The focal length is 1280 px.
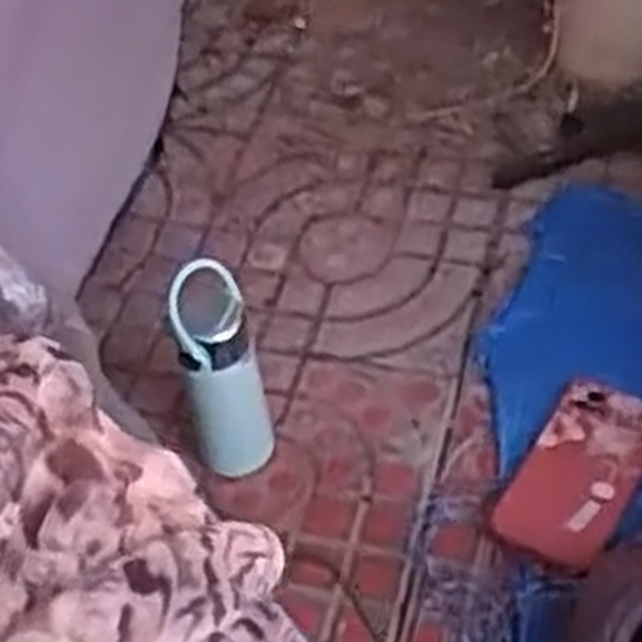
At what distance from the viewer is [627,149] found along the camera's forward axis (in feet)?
4.060

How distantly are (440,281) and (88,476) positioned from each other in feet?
2.709

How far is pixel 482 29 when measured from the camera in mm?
1427

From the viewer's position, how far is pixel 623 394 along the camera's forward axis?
3.314ft

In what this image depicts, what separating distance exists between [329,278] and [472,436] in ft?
0.744

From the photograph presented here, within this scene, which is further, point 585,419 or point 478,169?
point 478,169

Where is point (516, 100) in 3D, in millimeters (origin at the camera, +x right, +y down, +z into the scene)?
(202, -227, 1304)

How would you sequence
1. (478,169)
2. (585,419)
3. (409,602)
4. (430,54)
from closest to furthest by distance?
(409,602) → (585,419) → (478,169) → (430,54)

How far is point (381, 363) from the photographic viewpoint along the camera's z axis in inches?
41.71

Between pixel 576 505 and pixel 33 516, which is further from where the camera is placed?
pixel 576 505

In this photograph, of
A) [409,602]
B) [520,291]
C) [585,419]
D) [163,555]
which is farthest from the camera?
[520,291]

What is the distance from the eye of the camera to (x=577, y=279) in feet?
3.628

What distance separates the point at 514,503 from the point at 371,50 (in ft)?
2.160

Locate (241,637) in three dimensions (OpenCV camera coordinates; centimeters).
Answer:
(-1.9, 7.6, 32.0)

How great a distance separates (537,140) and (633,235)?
0.566 feet

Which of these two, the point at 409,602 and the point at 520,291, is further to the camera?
the point at 520,291

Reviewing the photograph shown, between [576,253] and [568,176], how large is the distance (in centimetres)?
11.4

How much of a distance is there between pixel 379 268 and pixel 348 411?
0.178 meters

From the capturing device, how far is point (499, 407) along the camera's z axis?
3.331ft

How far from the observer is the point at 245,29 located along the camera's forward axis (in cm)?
146.2

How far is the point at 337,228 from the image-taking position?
3.920 feet

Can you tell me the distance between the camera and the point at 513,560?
35.31 inches

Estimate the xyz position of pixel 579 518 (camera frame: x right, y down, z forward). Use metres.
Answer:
(0.181, 0.137, 0.917)
